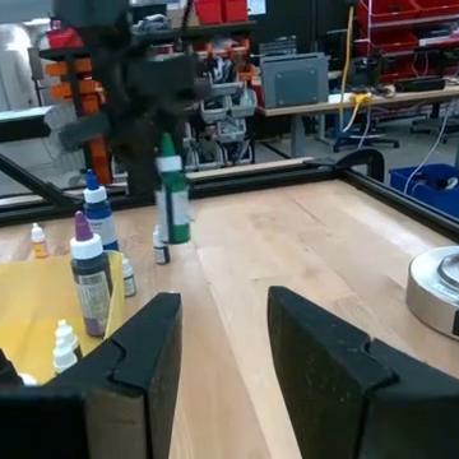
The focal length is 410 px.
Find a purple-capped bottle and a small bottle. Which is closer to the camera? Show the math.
Purple-capped bottle: pixel (91, 263), depth ≈ 35.1 cm
Small bottle: pixel (37, 235), depth ≈ 56.5 cm
Compare the depths: 35.1 < 56.5
Answer: purple-capped bottle
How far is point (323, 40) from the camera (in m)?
3.452
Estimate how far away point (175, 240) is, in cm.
46.0
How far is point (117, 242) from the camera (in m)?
0.600
